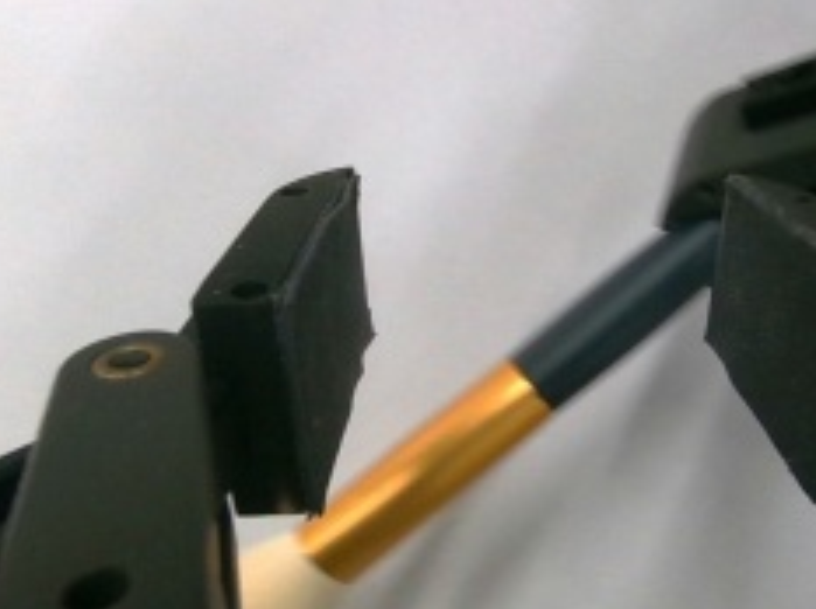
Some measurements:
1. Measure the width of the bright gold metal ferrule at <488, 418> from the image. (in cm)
Something like 1.1 cm.
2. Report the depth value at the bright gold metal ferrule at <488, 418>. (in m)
It's 0.123 m away.
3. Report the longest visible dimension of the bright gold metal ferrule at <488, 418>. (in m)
Best guess, 0.046 m.
